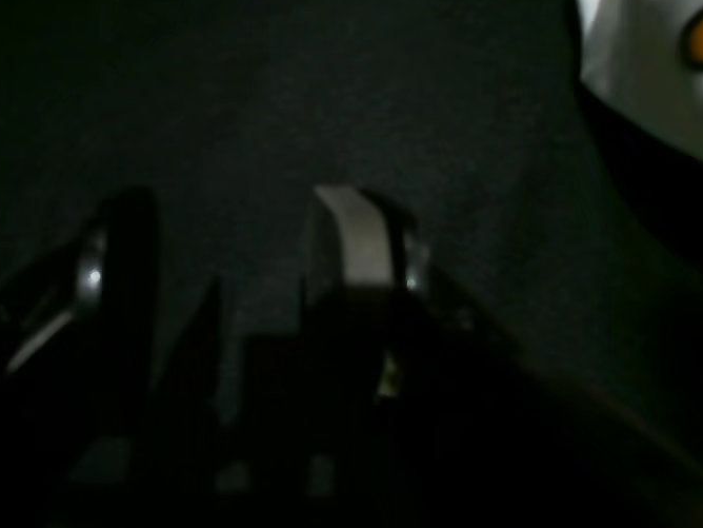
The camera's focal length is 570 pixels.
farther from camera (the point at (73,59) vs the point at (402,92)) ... The point at (73,59)
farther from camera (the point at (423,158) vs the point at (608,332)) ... The point at (423,158)
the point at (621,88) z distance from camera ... 0.22m
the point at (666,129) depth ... 0.20m
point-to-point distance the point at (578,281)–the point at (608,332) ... 0.02m
